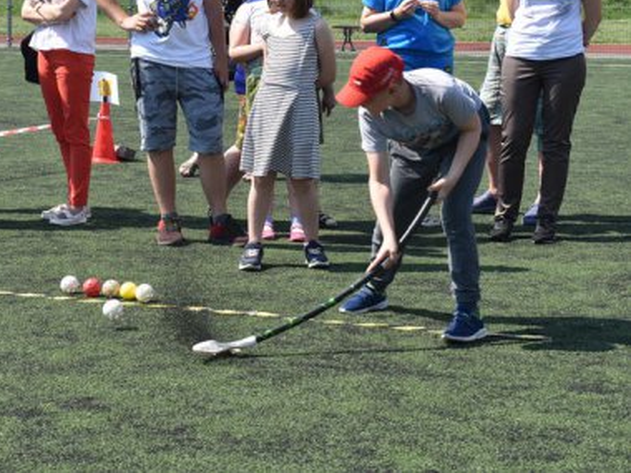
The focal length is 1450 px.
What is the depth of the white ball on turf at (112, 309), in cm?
597.3
